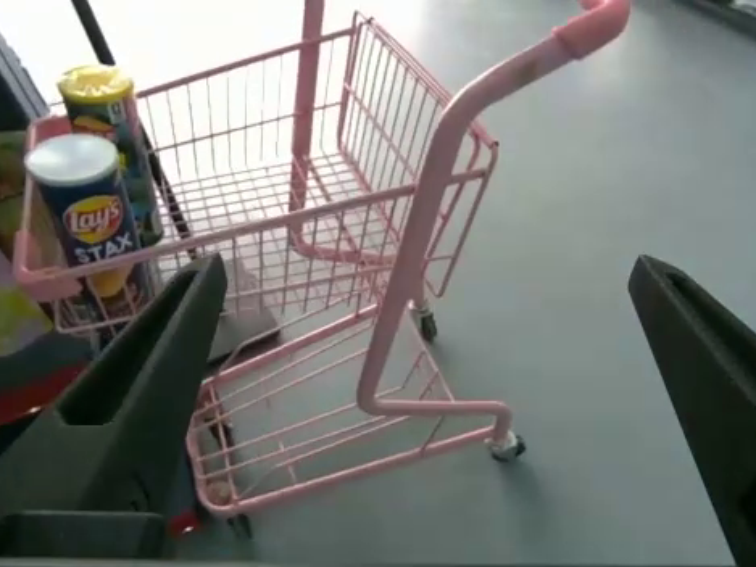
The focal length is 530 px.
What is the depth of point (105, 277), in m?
0.500
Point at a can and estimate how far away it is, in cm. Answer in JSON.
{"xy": [94, 86], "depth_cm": 52.4}
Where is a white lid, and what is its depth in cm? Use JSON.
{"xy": [70, 160], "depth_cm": 43.5}
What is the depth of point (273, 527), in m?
1.081
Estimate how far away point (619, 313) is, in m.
1.455
